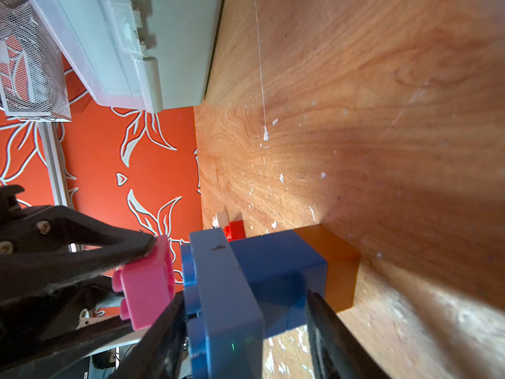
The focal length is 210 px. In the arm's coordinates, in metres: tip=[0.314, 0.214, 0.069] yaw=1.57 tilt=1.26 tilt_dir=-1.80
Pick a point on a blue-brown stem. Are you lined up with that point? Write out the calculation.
Blue-brown stem: pixel (277, 272)
Where the gripper would land, going straight down: (346, 279)
Offset right in the image ~ 0.005 m, ignoring height (the point only appears left of the landing spot because of the viewpoint)
Offset up in the image ~ 0.017 m
Image right, in the arm's axes = (cos(yaw), sin(yaw)) = (cos(1.57), sin(1.57)) = (0.001, 1.000)
Image up, in the arm's axes = (-sin(yaw), cos(yaw)) = (-1.000, 0.001)
Move = offset right * image right + offset up * image up = 0.005 * (0.001, 1.000) + 0.017 * (-1.000, 0.001) = (-0.017, 0.005) m
Goal = tip + move = (0.314, 0.214) + (-0.017, 0.005) = (0.297, 0.219) m
Length of the move = sqrt((-0.017)**2 + 0.005**2) = 0.018 m
Lined up (within 0.02 m)? 0.018 < 0.02, so yes
